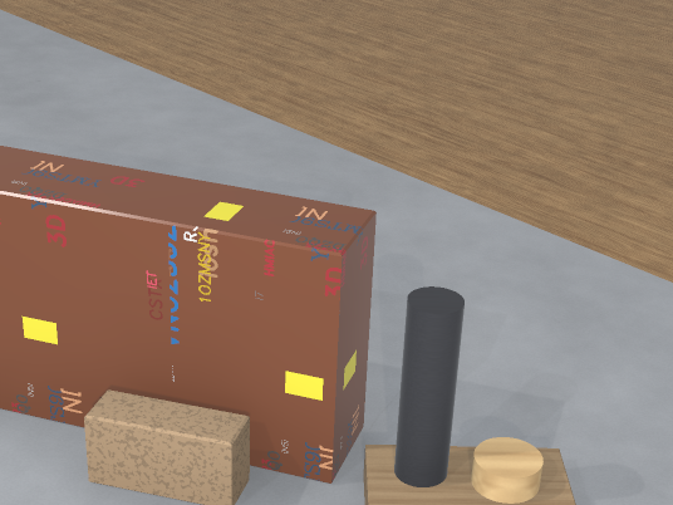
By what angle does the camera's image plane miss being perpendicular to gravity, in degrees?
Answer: 64
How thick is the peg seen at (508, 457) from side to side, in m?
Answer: 0.023
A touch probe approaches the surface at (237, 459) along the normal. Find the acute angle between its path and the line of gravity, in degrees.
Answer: 90
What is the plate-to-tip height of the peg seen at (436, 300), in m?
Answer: 0.066
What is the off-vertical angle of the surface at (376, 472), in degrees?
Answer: 90
